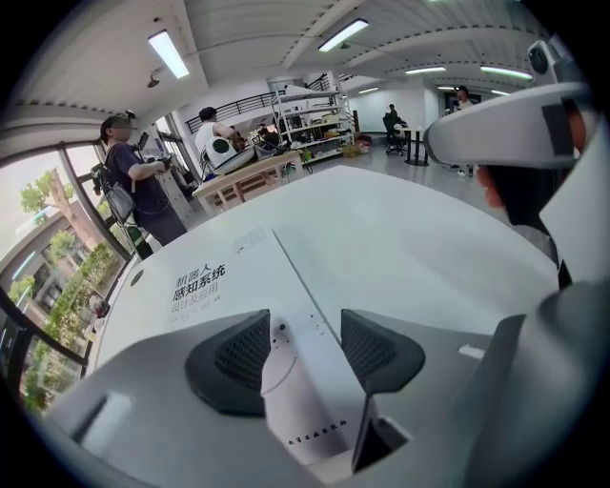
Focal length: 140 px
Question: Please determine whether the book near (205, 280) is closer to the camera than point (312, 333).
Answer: no

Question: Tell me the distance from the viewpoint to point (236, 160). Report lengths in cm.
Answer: ~107.2 cm

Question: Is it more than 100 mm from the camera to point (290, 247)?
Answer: yes

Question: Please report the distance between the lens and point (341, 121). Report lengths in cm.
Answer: ~294.7 cm

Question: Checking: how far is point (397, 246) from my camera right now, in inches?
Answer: ~6.1 in

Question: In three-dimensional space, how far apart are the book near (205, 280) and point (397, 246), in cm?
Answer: ~25.5 cm

